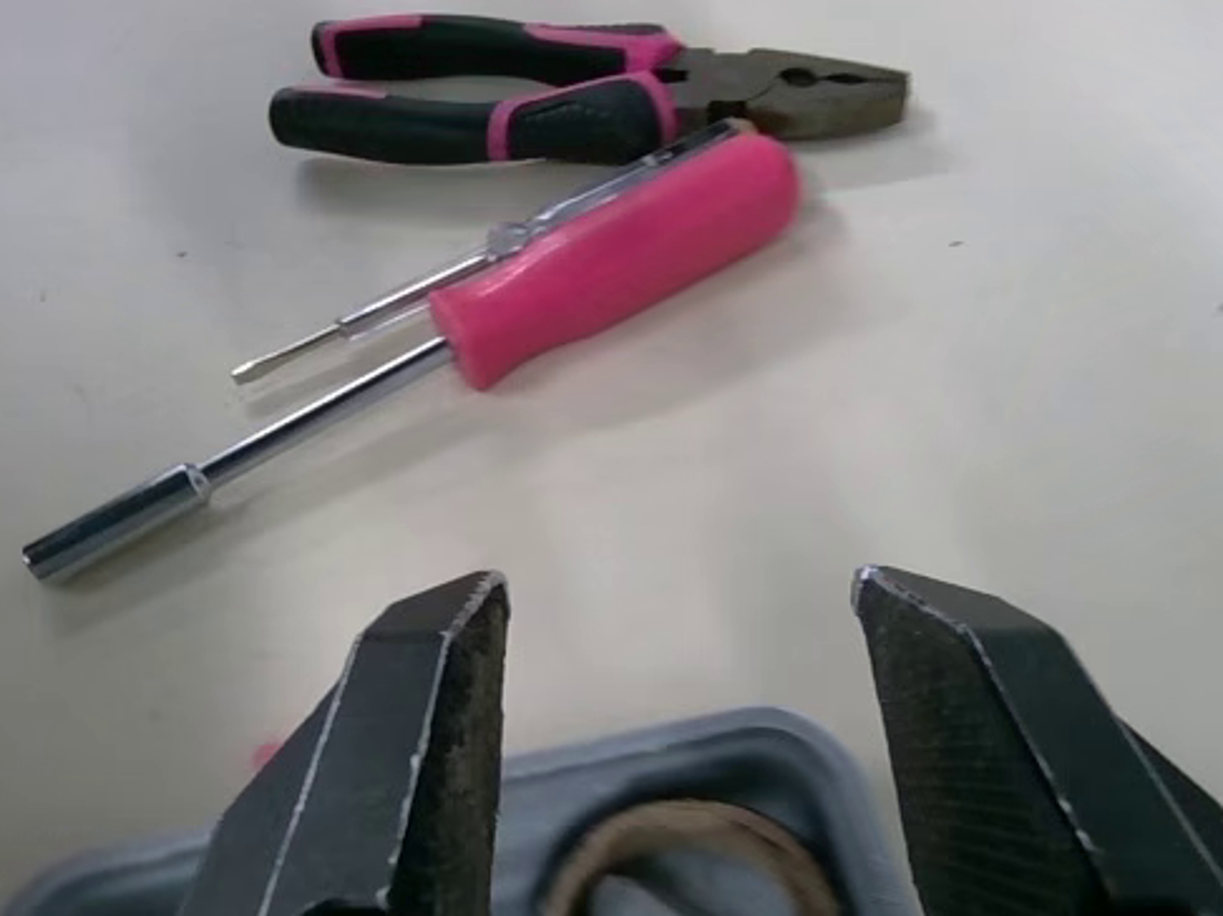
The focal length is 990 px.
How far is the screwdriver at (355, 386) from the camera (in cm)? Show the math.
Real size ~ 16.9 cm
Edges: (26, 560), (792, 156)
Size in pixels = sqrt((792 - 26)**2 + (560 - 156)**2) = 866 px
Depth = focal length * real size / size in pixels = 990 * 16.9 / 866 = 19.3 cm
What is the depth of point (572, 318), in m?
0.20
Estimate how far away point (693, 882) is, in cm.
13.4
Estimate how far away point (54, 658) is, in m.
0.18
